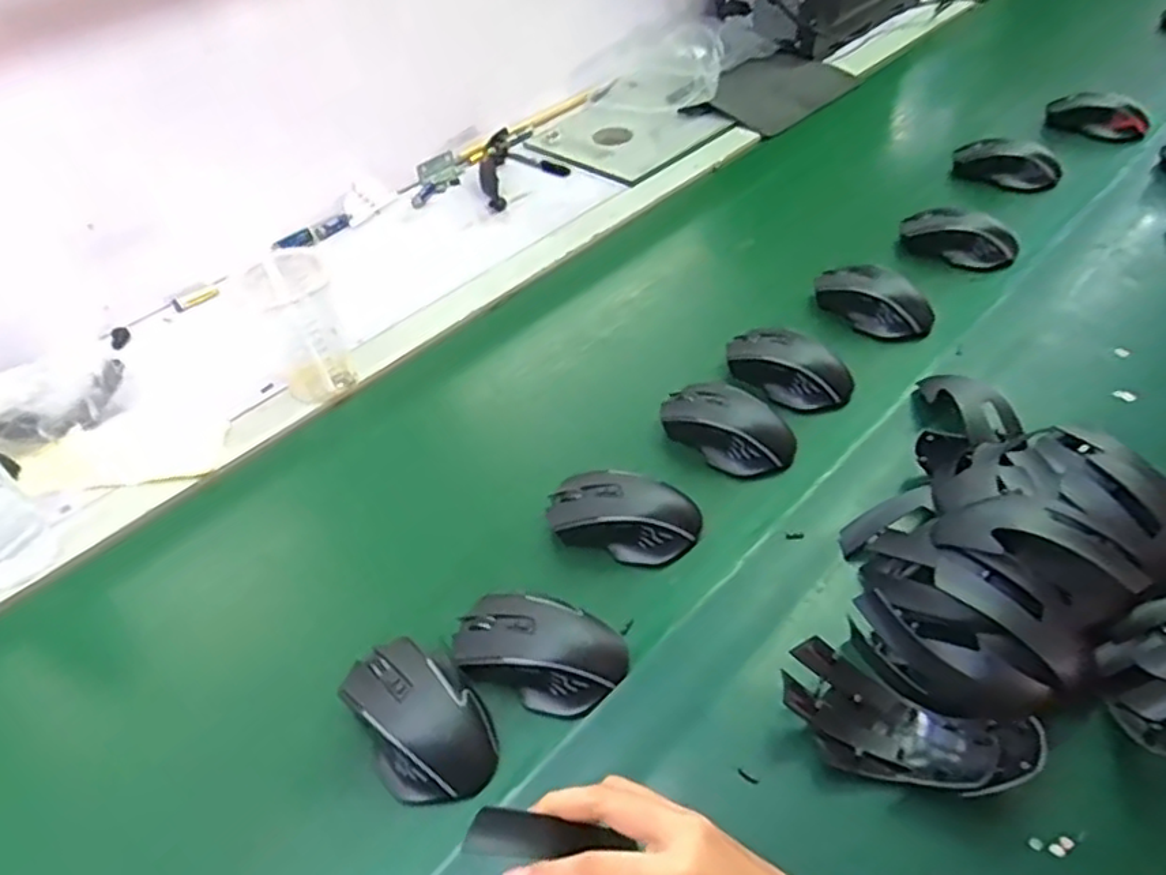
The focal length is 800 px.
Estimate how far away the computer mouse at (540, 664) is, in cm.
54.5
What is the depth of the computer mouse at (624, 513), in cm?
62.2
